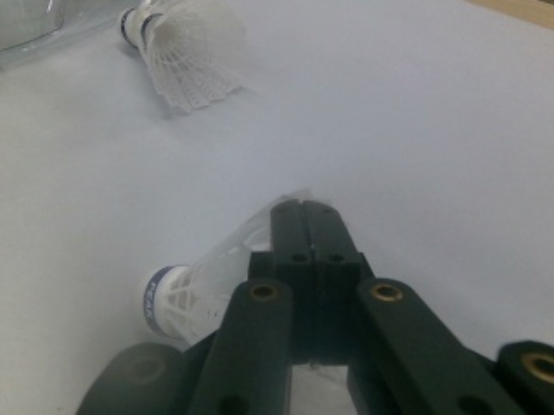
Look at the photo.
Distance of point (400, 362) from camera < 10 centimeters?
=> Yes
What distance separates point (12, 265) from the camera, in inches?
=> I'd estimate 6.4 inches.
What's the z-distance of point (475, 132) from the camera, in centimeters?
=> 22.3 centimeters or so.
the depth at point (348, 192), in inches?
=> Around 7.6 inches.
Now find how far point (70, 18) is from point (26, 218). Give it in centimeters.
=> They're about 20.7 centimeters apart.
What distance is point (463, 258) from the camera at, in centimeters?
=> It's 17.0 centimeters away.
